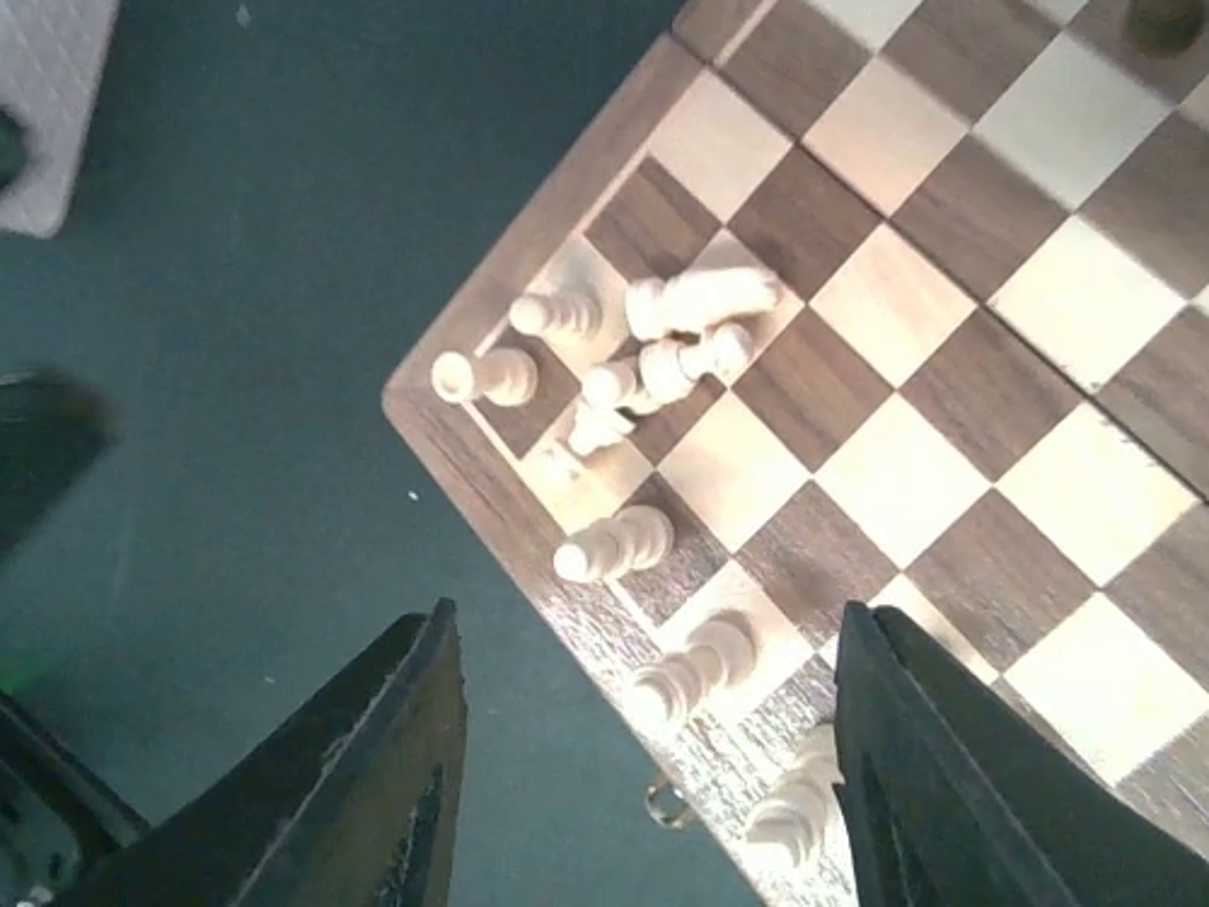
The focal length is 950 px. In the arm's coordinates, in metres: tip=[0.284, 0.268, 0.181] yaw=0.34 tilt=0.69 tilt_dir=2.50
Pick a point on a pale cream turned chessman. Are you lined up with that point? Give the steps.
Pale cream turned chessman: pixel (627, 542)
Where the gripper would land, going straight down: (898, 527)
Offset right in the picture ≈ -0.060 m
Offset up in the picture ≈ -0.004 m
Picture right, in the arm's axes = (cos(yaw), sin(yaw)) = (cos(0.34), sin(0.34)) = (0.943, 0.333)
Picture up, in the arm's axes = (-sin(yaw), cos(yaw)) = (-0.333, 0.943)
Move = offset right × picture right + offset up × picture up = -0.060 × (0.943, 0.333) + (-0.004) × (-0.333, 0.943) = (-0.055, -0.024) m
Goal = tip + move = (0.284, 0.268) + (-0.055, -0.024) = (0.229, 0.244) m
Length of the move = √((-0.055)² + (-0.024)²) = 0.060 m
Lined up (within 0.02 m)? 0.060 ≥ 0.02, so no
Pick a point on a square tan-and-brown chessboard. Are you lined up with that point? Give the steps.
Square tan-and-brown chessboard: pixel (1069, 400)
Where the gripper would land, going straight down: (898, 527)
Offset right in the picture ≈ 0.039 m
Offset up in the picture ≈ 0.030 m
Picture right, in the arm's axes = (cos(yaw), sin(yaw)) = (cos(0.34), sin(0.34)) = (0.943, 0.333)
Picture up, in the arm's axes = (-sin(yaw), cos(yaw)) = (-0.333, 0.943)
Move = offset right × picture right + offset up × picture up = 0.039 × (0.943, 0.333) + 0.030 × (-0.333, 0.943) = (0.027, 0.041) m
Goal = tip + move = (0.284, 0.268) + (0.027, 0.041) = (0.311, 0.309) m
Length of the move = √(0.027² + 0.041²) = 0.049 m
Lined up (within 0.02 m)? 0.049 ≥ 0.02, so no
